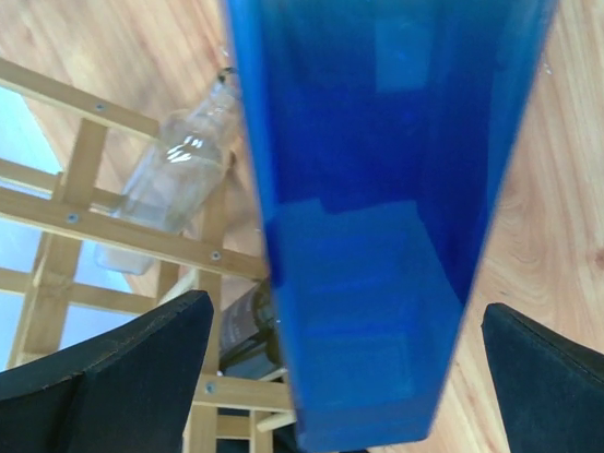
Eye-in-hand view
Prompt: Which sits further from the lens, the spot at (167, 431) or the spot at (37, 427)?
Response: The spot at (167, 431) is further away.

Prompt: Which sits further from the lens, the spot at (549, 100) or the spot at (532, 426)?
Response: The spot at (549, 100) is further away.

Prompt: Which sits further from the lens, the spot at (336, 230) or the spot at (494, 402)?
Response: The spot at (494, 402) is further away.

Prompt: Measure how far the spot at (170, 450) and the spot at (532, 426) are from each other. Roughly is fine.
Response: About 3 in.

Prompt: What's the range from the camera to the spot at (170, 450)? Roughly is fine.
Response: Somewhere near 5 in.

